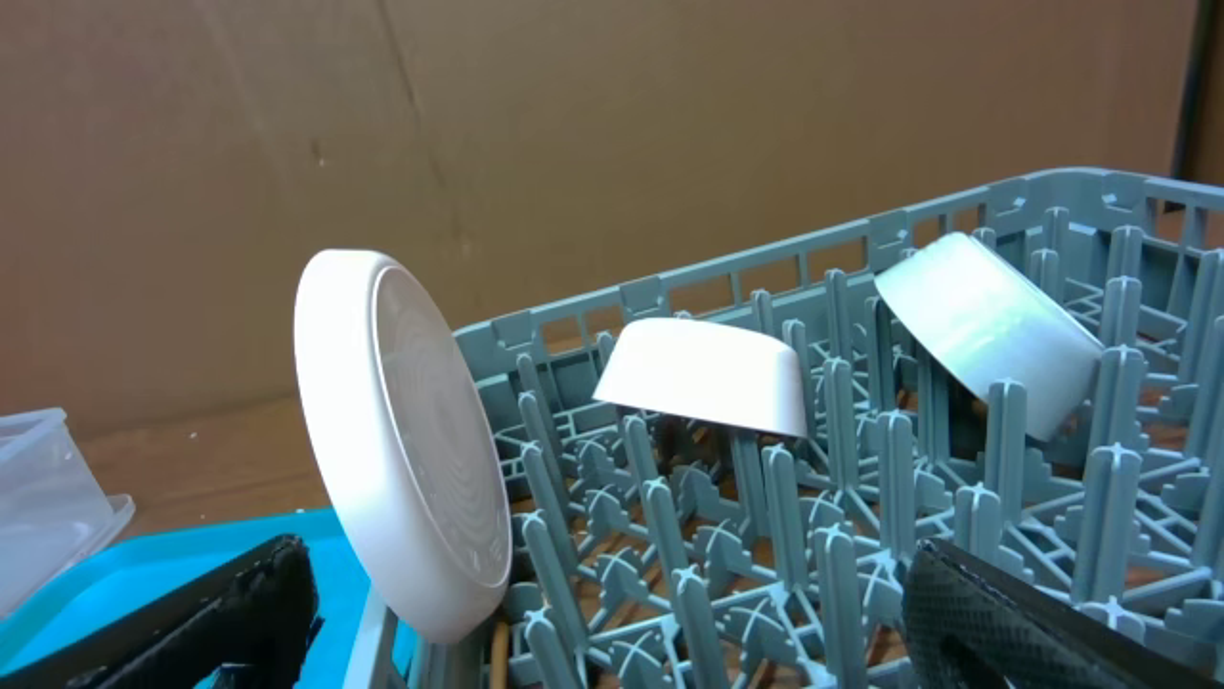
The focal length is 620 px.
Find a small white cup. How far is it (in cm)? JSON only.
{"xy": [987, 324], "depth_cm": 27.8}
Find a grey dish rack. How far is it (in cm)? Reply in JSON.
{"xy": [695, 584], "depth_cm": 20.4}
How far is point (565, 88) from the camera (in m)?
0.537
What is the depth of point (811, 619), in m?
0.269
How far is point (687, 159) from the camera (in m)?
0.562
